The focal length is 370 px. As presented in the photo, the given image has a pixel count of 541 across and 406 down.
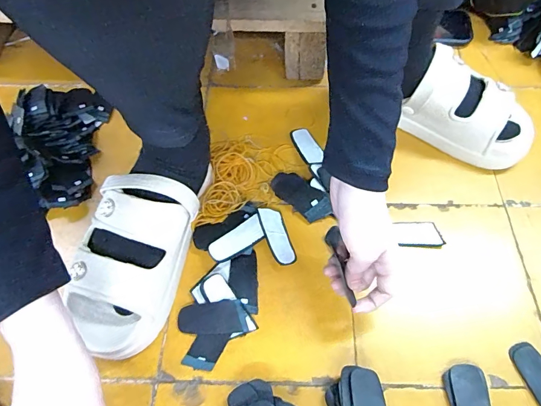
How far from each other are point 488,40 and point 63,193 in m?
0.676

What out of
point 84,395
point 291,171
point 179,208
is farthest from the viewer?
point 291,171

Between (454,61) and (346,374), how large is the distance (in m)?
0.380

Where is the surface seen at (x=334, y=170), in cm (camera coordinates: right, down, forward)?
(5.6, -2.9, 32.1)

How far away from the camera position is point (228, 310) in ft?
1.338

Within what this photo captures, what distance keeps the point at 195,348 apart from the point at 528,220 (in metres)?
0.416

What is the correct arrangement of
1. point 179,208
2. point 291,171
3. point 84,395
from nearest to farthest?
point 84,395 < point 179,208 < point 291,171

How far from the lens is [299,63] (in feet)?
1.752

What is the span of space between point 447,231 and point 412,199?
0.056 metres

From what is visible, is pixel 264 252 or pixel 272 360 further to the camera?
pixel 264 252

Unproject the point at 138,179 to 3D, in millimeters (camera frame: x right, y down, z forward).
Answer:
(-133, -25, 381)

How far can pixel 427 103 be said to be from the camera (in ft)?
1.430

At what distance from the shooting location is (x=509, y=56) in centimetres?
57.2

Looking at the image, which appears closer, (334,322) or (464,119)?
(334,322)

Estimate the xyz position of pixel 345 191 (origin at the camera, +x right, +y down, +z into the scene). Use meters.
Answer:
(0.064, -0.010, 0.316)

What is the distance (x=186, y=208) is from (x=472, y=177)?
0.363 meters

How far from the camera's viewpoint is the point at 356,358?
0.385 m

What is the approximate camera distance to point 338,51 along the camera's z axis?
0.961 ft

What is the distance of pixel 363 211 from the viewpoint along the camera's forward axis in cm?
31.2

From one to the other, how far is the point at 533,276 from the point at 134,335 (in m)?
0.433

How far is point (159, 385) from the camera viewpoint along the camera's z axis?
386 millimetres

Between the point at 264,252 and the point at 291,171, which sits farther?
the point at 291,171

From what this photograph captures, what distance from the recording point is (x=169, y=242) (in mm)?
383
